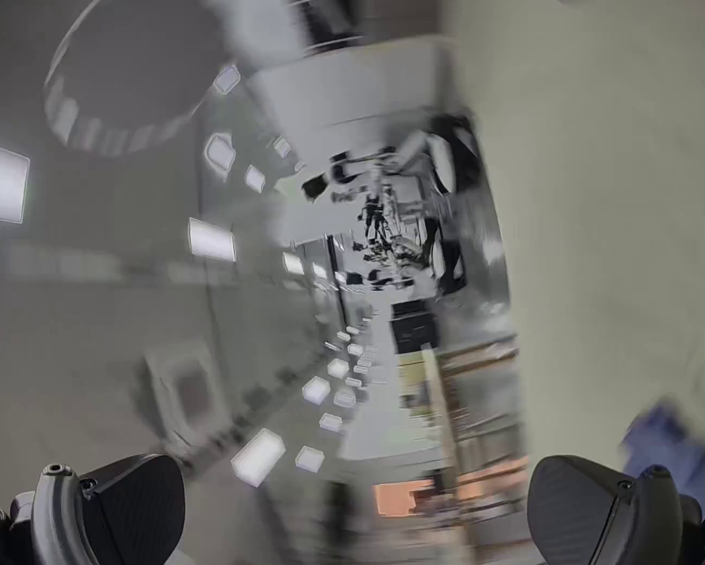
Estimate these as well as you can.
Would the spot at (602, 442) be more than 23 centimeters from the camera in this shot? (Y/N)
Y.
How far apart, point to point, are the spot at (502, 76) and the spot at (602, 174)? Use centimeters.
Around 39.7 centimeters, point to point.
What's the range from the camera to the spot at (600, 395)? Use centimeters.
About 49.4 centimeters.
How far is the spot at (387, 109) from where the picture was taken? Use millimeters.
Estimated at 3091 millimeters.
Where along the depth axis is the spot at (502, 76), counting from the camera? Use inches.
Roughly 23.4 inches.
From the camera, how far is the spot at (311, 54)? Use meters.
That's 2.204 meters.
